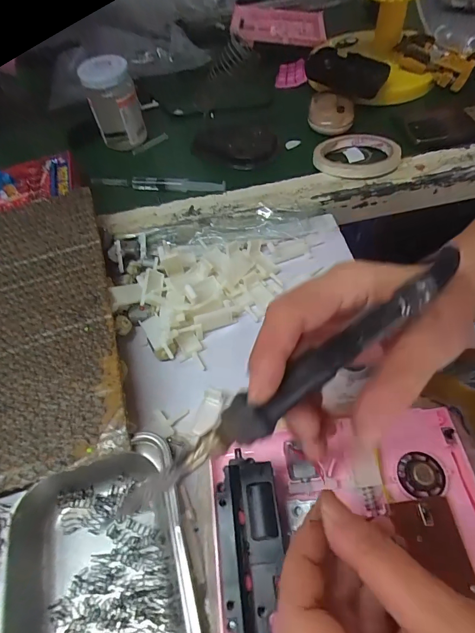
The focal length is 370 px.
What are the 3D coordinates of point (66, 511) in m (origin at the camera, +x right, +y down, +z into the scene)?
(-0.123, 0.141, 0.265)

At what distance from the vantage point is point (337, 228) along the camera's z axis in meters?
0.406

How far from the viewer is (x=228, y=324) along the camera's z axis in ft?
1.145

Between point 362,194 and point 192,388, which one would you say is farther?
point 362,194

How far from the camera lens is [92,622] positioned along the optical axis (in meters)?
0.229

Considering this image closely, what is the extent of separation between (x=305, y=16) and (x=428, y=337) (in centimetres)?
78.1

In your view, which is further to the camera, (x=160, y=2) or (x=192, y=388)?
(x=160, y=2)

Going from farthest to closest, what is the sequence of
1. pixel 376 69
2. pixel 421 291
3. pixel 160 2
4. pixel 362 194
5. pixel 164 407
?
pixel 160 2 > pixel 376 69 > pixel 362 194 > pixel 164 407 > pixel 421 291

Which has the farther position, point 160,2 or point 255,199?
point 160,2

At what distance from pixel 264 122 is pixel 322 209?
0.645ft

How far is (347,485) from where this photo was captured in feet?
0.774

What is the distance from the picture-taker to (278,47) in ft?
2.033

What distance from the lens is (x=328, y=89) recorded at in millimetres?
527

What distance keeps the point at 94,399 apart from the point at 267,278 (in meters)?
0.194

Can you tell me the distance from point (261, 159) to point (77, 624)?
0.481 metres

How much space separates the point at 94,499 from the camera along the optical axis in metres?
0.270

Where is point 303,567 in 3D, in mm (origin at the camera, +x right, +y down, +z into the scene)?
(27, 104, 152)

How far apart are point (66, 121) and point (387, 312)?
0.540 metres

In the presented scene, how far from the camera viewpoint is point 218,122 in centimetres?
53.0

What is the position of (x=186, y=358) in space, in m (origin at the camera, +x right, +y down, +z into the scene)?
(-0.046, 0.038, 0.332)

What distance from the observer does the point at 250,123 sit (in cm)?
52.8

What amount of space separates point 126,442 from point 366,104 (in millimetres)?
534

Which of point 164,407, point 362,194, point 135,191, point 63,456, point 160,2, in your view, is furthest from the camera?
point 160,2
